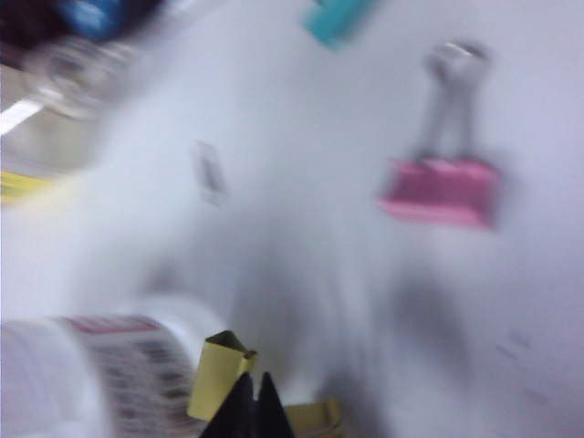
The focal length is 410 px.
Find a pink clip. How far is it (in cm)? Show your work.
Position in the image: (434, 191)
Edges: (435, 221), (441, 160)
Size in pixels = √((441 − 435)² + (221 − 160)²) = 61 px
Actual size ≈ 1.7 cm
Depth = focal length × actual size / size in pixels = 410 × 1.7 / 61 = 11.4 cm
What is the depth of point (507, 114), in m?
0.107
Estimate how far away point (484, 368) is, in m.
0.102
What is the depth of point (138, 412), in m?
0.124
